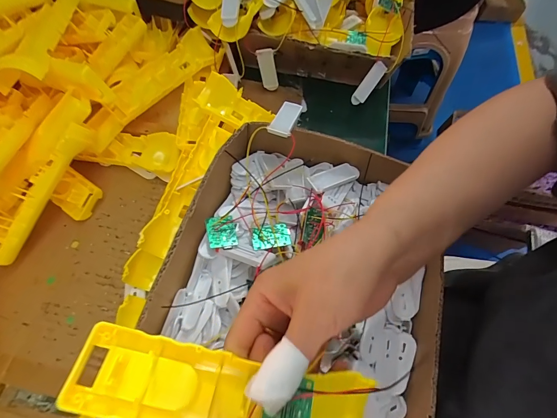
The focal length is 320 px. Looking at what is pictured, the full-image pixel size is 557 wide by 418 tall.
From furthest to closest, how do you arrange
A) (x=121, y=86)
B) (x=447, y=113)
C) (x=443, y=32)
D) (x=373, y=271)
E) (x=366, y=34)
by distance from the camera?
(x=447, y=113) → (x=443, y=32) → (x=366, y=34) → (x=121, y=86) → (x=373, y=271)

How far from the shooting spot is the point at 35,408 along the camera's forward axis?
295 millimetres

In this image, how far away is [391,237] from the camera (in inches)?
7.65

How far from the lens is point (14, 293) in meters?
0.340

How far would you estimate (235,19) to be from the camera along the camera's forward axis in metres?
0.383

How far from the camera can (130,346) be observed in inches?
7.27

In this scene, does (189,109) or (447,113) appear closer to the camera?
(189,109)

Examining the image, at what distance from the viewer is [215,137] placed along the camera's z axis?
0.354 meters

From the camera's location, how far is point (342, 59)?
416mm

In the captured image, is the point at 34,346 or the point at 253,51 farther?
the point at 253,51

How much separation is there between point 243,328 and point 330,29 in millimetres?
399

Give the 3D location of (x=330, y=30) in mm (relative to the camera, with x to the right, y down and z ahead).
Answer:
(70, -236, 426)

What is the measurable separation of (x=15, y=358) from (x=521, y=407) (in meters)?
0.424

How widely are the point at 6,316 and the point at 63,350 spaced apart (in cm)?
7.4

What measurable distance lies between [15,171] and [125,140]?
4.53 inches

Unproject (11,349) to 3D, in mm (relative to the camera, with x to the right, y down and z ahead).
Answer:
(-260, 137, 314)

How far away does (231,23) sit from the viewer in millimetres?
384

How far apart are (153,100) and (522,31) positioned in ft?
7.257

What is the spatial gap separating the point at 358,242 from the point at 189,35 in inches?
14.81

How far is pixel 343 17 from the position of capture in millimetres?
453

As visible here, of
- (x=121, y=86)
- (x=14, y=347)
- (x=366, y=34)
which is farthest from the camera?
(x=366, y=34)

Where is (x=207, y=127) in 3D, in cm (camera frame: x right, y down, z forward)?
(-7.8, -9.0, 35.4)

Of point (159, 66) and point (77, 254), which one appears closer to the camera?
point (77, 254)
